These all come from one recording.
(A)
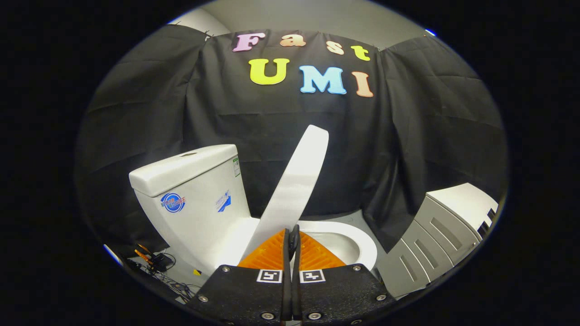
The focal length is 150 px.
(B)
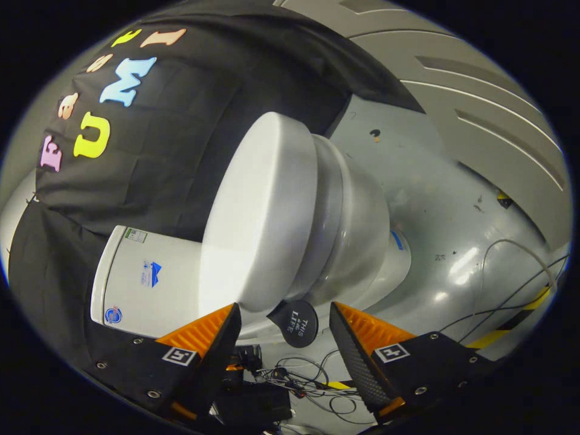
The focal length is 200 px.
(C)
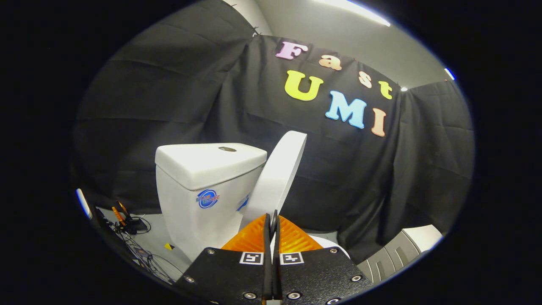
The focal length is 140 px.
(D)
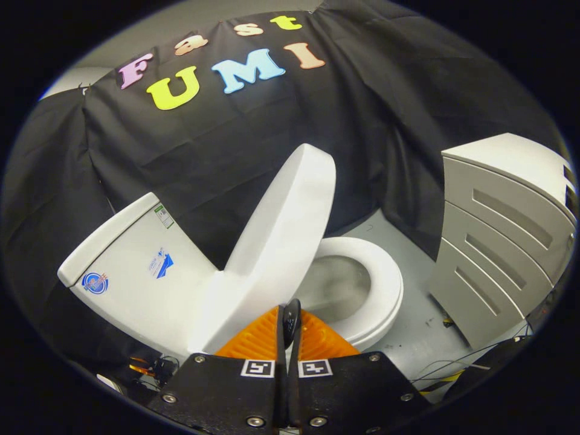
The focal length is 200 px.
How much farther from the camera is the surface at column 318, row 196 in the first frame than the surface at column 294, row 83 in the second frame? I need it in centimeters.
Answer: 39.7
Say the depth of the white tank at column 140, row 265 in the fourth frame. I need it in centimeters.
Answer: 28.3
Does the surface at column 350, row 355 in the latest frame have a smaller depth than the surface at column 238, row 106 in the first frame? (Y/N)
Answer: Y
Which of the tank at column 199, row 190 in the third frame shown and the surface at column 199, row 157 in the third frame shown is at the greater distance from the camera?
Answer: surface at column 199, row 157 in the third frame shown
